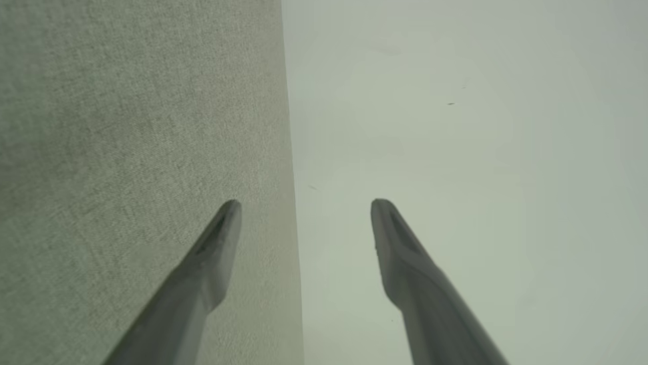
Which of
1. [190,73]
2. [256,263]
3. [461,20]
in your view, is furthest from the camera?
[461,20]

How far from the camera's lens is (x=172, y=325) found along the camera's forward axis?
0.209 ft

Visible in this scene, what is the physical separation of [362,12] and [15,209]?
0.497m

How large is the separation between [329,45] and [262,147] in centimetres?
27.3

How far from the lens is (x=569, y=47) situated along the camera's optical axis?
45.8 cm

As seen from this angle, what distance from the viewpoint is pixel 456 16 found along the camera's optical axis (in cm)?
47.0

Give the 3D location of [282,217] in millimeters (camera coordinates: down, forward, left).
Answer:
(42, 386, 50)

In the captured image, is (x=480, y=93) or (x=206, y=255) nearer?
(x=206, y=255)

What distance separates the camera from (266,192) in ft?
1.047

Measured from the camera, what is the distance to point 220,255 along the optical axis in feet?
0.274

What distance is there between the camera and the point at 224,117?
0.222 meters

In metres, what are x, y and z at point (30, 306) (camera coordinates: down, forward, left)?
(0.042, 0.098, 0.100)

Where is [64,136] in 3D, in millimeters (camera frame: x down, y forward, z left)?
(-16, 108, 92)

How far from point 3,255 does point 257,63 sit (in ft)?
0.799

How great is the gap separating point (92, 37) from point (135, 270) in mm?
99

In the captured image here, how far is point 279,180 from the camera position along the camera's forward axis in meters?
0.369

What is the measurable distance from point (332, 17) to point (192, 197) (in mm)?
412

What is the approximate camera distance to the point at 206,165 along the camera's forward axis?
0.647 ft

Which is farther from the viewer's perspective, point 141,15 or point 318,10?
point 318,10

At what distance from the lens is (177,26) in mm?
166

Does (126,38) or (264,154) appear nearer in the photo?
(126,38)

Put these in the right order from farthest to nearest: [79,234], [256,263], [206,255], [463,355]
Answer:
[256,263]
[79,234]
[206,255]
[463,355]

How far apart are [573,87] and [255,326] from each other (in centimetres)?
52.2
